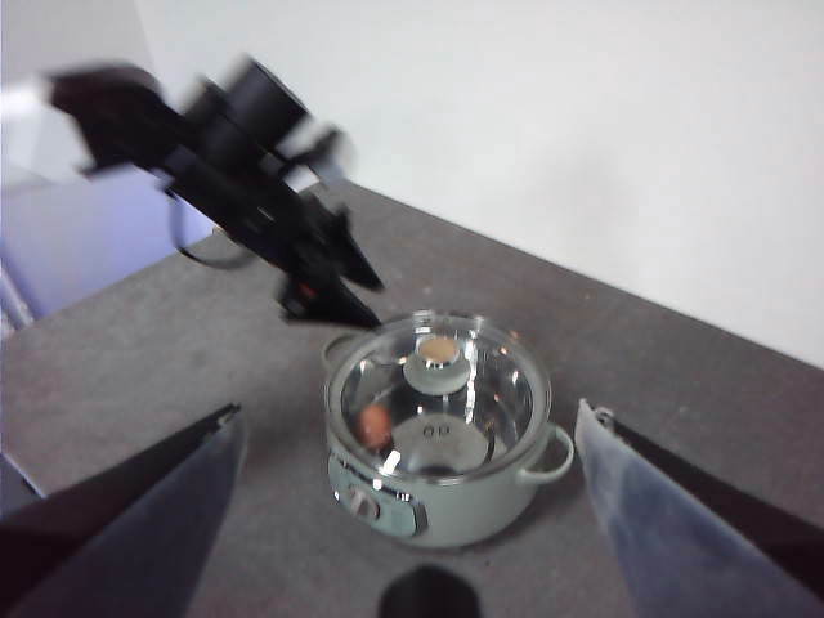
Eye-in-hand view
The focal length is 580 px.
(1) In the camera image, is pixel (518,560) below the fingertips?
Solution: yes
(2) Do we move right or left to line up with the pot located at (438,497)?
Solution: right
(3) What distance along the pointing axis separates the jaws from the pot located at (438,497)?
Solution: about 12.6 in
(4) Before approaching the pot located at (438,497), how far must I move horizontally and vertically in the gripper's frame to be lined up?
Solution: right by 0.6 in, down by 11.3 in
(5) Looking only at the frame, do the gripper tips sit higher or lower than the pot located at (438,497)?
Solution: higher
